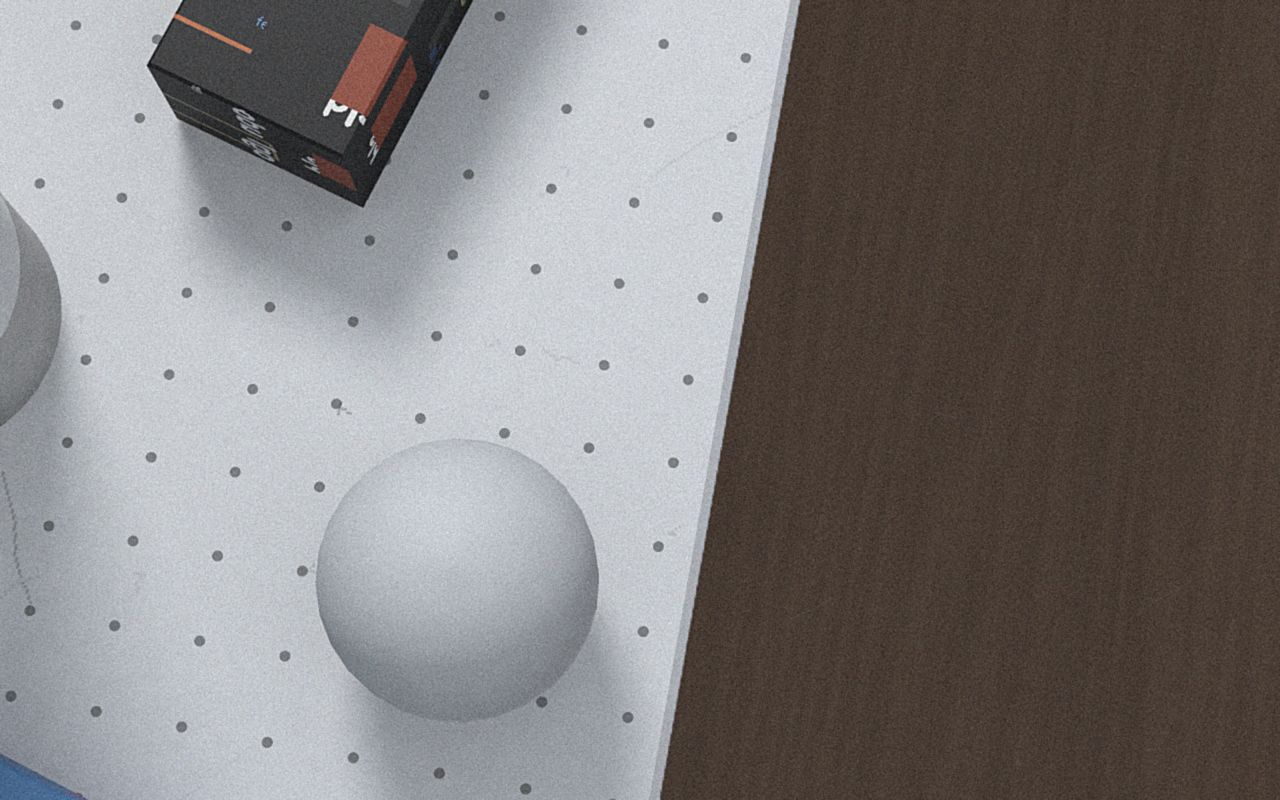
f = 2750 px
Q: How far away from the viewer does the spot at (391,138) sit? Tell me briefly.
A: Estimated at 592 millimetres.
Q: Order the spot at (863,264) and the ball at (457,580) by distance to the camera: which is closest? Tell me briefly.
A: It's the ball at (457,580).
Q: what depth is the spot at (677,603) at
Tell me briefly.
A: 581 millimetres or so.
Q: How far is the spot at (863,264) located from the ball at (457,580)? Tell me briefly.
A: The distance is about 1005 millimetres.
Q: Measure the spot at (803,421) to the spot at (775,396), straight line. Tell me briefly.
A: Roughly 20 millimetres.
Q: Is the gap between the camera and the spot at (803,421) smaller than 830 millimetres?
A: No
